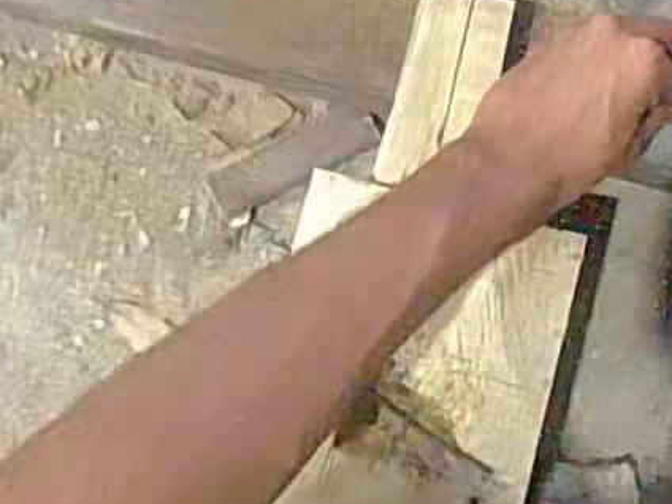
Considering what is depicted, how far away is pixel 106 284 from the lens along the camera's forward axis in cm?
59.3

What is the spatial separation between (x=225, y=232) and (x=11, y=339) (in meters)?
0.136

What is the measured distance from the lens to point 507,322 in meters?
0.457

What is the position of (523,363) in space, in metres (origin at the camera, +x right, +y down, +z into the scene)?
(0.091, 0.054, 0.457)

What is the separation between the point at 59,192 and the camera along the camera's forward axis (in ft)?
1.968

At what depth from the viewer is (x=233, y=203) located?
0.575 m

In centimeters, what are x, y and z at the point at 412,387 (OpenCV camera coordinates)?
(3.9, 6.6, 47.1)

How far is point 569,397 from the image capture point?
22.74 inches

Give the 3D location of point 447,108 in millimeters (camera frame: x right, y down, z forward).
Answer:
(56, -70, 464)

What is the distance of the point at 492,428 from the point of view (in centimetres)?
45.8

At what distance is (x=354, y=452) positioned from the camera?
468 mm

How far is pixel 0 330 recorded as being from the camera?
1.987 feet

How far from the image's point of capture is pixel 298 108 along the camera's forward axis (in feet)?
1.861

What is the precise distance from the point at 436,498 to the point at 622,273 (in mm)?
191
